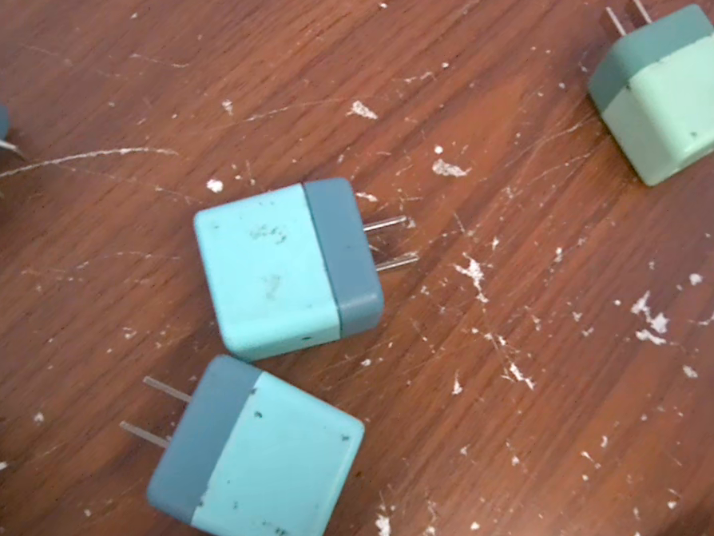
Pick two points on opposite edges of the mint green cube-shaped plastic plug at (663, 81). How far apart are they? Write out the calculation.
Actual span ≈ 4.7 cm
Opposite edges: (634, 31), (706, 154)
Apparent span = √((706 − 634)² + (154 − 31)²) = 143 px
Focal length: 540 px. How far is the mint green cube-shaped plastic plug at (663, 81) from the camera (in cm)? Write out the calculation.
Depth = focal length × actual span / apparent span = 540 × 4.7 / 143 = 17.7 cm
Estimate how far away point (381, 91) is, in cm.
19.4
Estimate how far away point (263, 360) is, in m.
0.168
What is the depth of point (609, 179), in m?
0.203
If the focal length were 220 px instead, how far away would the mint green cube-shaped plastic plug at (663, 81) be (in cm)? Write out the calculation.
Depth = focal length × actual span / apparent span = 220 × 4.7 / 143 = 7.2 cm
